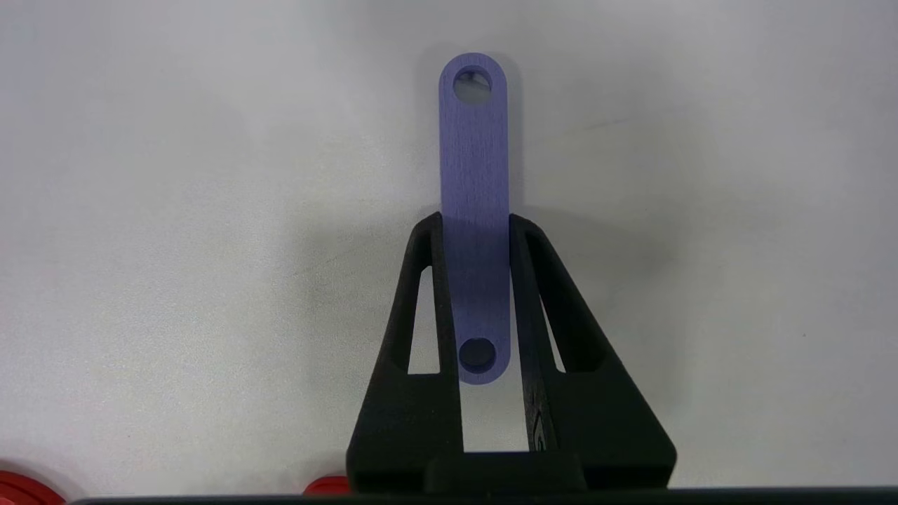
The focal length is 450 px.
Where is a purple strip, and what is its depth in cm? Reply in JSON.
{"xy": [473, 175], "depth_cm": 11.4}
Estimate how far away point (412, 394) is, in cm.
7.6
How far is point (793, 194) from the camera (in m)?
0.125
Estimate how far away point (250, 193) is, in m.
0.128
